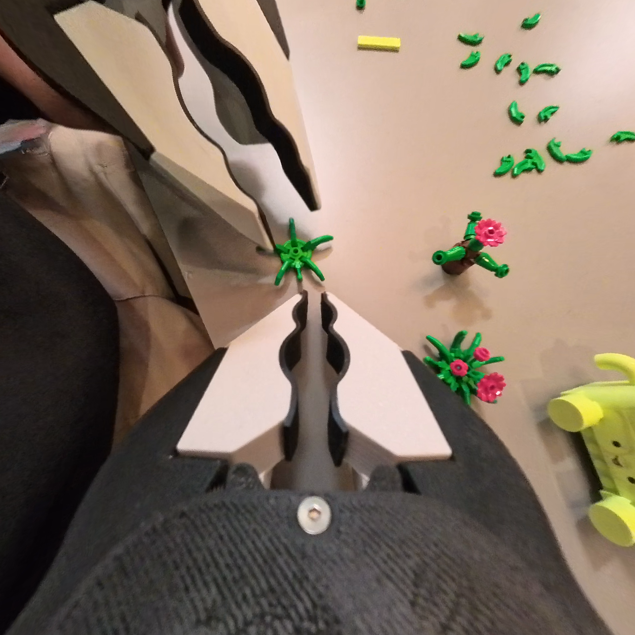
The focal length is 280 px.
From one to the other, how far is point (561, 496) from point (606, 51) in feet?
1.072

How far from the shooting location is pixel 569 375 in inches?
6.35

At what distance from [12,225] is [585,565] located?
0.341m

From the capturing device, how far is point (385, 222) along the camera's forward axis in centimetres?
18.2

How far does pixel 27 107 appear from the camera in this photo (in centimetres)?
16.7

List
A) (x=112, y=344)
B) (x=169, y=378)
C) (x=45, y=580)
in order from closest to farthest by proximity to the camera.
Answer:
1. (x=45, y=580)
2. (x=112, y=344)
3. (x=169, y=378)

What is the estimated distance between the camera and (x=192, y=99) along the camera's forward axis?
0.200 metres

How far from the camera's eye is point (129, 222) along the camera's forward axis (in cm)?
23.1

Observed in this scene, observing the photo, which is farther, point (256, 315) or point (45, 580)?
point (256, 315)

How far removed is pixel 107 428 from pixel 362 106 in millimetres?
251

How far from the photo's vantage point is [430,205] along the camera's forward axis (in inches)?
7.31

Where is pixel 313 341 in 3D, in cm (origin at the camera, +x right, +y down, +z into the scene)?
(-0.2, 1.4, 16.1)

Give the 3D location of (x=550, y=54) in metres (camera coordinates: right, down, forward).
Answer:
(0.181, -0.204, 0.222)

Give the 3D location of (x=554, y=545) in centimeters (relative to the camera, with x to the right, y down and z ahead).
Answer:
(4.2, 4.0, 5.0)

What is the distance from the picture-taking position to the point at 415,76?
21.2 cm

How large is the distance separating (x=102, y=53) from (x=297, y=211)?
0.107 m

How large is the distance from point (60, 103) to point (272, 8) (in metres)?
0.095

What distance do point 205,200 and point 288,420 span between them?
0.339ft

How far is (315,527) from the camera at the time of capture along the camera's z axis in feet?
0.171

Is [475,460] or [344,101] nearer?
[475,460]

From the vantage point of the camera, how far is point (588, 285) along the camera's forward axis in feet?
0.576

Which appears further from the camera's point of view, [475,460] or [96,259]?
[96,259]

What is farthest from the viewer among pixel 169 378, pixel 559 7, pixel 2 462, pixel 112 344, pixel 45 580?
pixel 559 7
